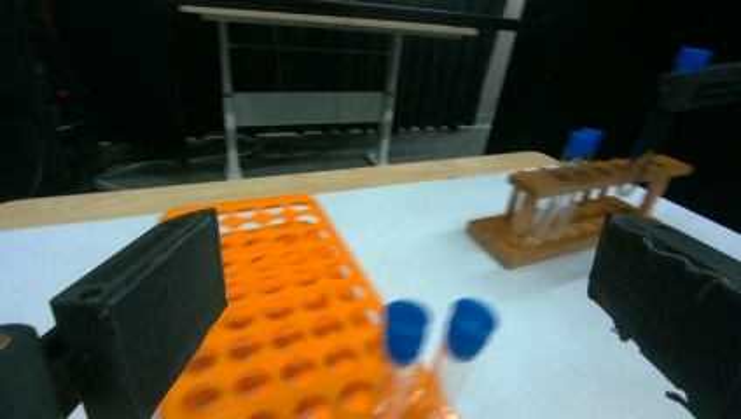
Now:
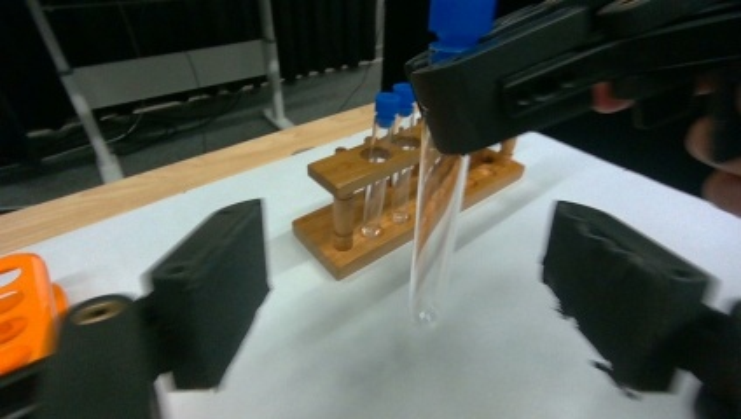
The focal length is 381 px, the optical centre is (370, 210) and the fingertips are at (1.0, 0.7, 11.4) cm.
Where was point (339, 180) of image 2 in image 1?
[542, 187]
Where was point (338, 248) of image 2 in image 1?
[510, 246]
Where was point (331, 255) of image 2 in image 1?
[505, 249]
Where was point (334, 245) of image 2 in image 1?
[507, 243]
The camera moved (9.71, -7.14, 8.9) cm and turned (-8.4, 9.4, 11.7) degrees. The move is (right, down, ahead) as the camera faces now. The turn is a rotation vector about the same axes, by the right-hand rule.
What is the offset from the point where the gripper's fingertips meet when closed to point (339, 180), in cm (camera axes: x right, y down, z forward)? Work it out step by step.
In image 1: (542, 187)
Lens distortion: small
Without the rotation = (542, 187) rotated by (8.4, -9.4, -11.7) degrees = (462, 106)
Shift in x = 462 - 339 = 123 px
Pixels from centre = 462 - 370 = 92 px
Depth = (focal length * move right - pixels from centre * move ahead) / shift = (381 * 9.71 - 92 * 8.9) / 123 = (3699.51 - 818.8) / 123 = 2880.71 / 123 = 23.4 cm
Right of the camera = (x - centre x) * depth / focal length = (339 - 370) * 23.4 / 381 = -1.9 cm
Down from the camera = (y - centre y) * depth / focal length = (180 - 210) * 23.4 / 381 = -1.8 cm
From the fingertips = (right, down, depth) - fingertips = (-1.9, -1.8, 23.4) - (1.0, 0.7, 11.4) = (-2.9, -2.5, 12.0) cm
Between the fingers? no
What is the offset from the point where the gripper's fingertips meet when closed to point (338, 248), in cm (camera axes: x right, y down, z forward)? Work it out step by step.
In image 1: (510, 246)
Lens distortion: small
Without the rotation = (510, 246) rotated by (8.4, -9.4, -11.7) degrees = (442, 168)
Shift in x = 442 - 338 = 104 px
Pixels from centre = 442 - 370 = 72 px
Depth = (focal length * move right - pixels from centre * move ahead) / shift = (381 * 9.71 - 72 * 8.9) / 104 = (3699.51 - 640.8) / 104 = 3058.71 / 104 = 29.4 cm
Right of the camera = (x - centre x) * depth / focal length = (338 - 370) * 29.4 / 381 = -2.5 cm
Down from the camera = (y - centre y) * depth / focal length = (248 - 210) * 29.4 / 381 = 2.9 cm
From the fingertips = (right, down, depth) - fingertips = (-2.5, 2.9, 29.4) - (1.0, 0.7, 11.4) = (-3.5, 2.2, 18.0) cm
Between the fingers? no
